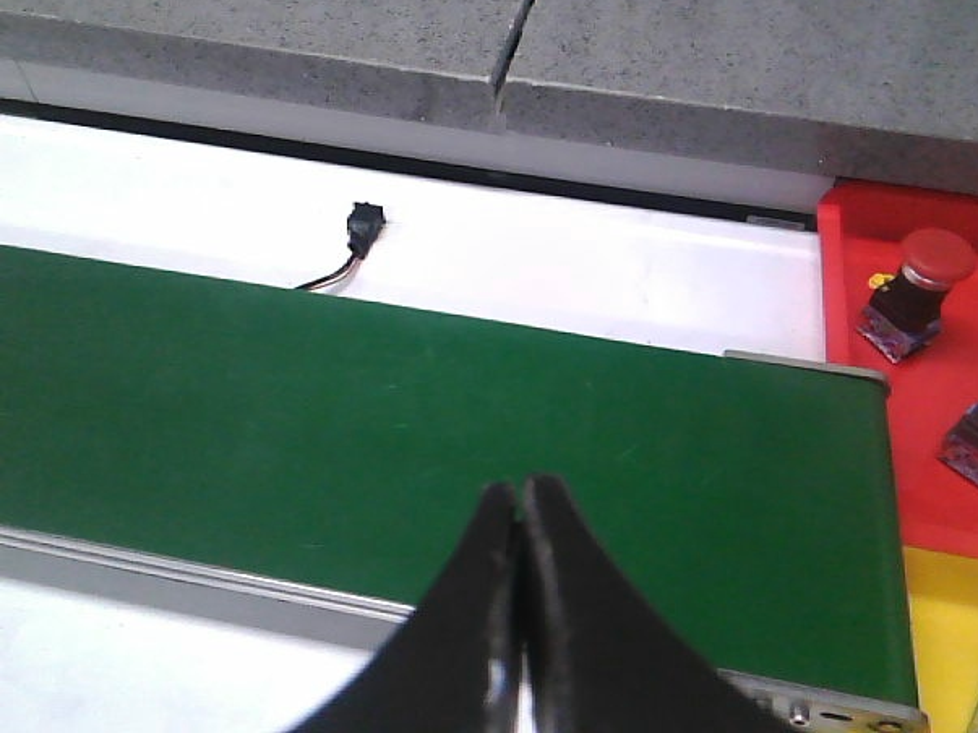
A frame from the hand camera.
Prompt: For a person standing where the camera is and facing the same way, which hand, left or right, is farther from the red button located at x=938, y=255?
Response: left

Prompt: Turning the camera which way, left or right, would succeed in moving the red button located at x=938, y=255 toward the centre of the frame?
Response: right

